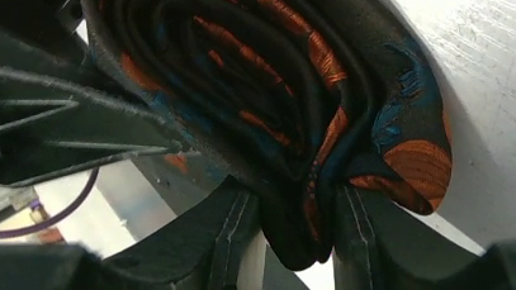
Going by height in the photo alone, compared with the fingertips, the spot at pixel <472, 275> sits lower.
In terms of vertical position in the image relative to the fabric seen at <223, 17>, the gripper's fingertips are further down.
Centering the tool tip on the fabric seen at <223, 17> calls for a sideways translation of 1.6cm to the left.
